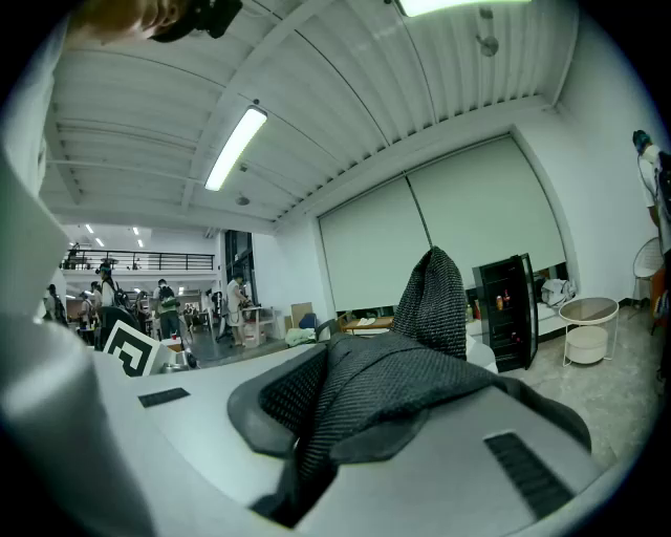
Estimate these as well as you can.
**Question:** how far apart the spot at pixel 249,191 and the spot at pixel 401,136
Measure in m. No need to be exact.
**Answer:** 2.4

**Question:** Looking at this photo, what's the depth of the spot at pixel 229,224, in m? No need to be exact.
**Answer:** 2.6

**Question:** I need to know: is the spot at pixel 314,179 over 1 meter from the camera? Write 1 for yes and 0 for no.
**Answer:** 1

